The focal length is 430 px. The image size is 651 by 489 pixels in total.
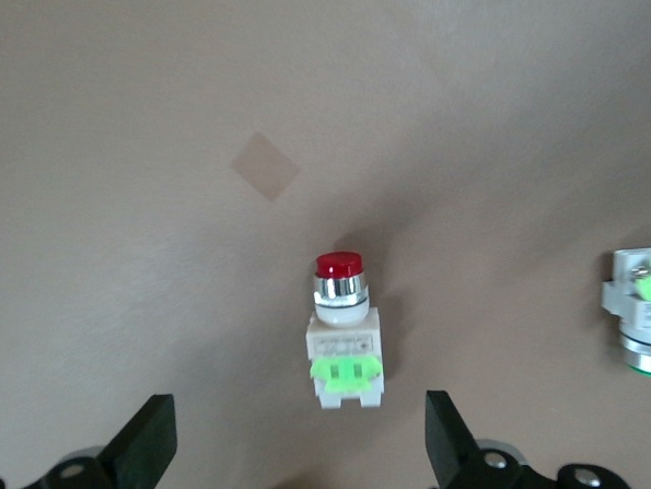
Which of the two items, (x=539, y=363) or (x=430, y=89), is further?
(x=539, y=363)

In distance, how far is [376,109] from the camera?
0.675 ft

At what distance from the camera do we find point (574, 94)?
197 mm

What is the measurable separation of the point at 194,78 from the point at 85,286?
0.132 meters

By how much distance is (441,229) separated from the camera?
0.713 feet

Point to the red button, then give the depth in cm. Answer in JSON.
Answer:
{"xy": [345, 329], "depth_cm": 21.2}

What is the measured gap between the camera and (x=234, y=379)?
248mm

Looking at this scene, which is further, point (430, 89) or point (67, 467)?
point (430, 89)

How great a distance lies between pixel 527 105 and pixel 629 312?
10.9 cm

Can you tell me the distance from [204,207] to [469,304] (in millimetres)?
151

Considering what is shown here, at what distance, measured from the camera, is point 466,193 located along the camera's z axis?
0.212m

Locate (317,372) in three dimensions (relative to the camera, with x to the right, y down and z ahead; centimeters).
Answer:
(-0.4, 6.5, 21.6)

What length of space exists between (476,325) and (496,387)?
1.58 inches

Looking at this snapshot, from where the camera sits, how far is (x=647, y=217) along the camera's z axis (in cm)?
20.8

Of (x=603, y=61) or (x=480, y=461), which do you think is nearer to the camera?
(x=480, y=461)

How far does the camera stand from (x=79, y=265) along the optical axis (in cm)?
23.8

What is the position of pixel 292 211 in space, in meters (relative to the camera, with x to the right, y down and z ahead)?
(-0.017, -0.017, 0.221)

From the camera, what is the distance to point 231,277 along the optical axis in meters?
0.233
